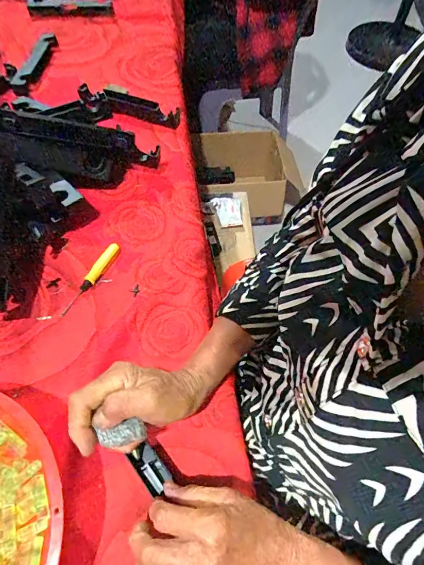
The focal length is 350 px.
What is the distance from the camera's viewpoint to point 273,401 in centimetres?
34.1

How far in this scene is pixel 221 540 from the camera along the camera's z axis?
9.43 inches

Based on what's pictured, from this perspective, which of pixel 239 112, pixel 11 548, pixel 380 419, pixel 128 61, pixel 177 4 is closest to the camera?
pixel 380 419

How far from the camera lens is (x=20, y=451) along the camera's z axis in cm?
31.5

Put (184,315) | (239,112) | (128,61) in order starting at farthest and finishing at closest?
1. (239,112)
2. (128,61)
3. (184,315)

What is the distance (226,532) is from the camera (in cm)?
24.4

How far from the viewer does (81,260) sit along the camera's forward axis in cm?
49.8

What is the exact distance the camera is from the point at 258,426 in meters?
0.375

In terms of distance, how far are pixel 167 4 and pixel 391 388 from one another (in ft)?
3.597

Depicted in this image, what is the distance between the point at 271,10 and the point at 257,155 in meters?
0.486

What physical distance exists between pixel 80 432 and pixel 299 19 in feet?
3.807

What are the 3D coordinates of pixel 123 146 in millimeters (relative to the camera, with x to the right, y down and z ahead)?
(-137, -209, 553)

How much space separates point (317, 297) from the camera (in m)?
0.258

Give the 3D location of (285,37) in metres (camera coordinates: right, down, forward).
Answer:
(0.204, -0.678, 1.011)

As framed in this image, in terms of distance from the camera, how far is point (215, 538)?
0.784 feet

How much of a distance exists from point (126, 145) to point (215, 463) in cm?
46.4

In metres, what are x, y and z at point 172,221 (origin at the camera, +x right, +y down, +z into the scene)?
(-0.061, -0.093, 0.545)

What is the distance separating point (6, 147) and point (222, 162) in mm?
926

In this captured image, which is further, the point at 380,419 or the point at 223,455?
the point at 223,455

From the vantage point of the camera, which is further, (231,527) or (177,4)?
(177,4)

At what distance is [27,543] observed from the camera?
0.285 m

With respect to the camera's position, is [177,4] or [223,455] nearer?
[223,455]

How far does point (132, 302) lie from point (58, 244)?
0.512 ft
